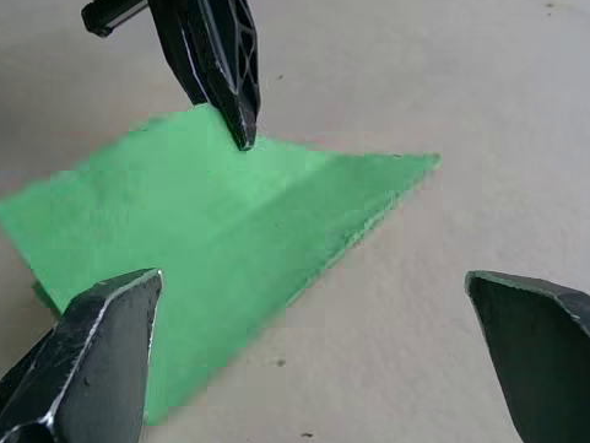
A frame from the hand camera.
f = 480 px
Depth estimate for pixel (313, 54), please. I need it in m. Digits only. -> 0.255
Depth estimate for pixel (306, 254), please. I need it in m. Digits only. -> 0.168
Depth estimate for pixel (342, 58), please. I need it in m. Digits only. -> 0.251
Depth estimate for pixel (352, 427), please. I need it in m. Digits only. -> 0.130
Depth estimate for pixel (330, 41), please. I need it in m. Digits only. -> 0.262
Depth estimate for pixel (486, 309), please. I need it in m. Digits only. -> 0.099
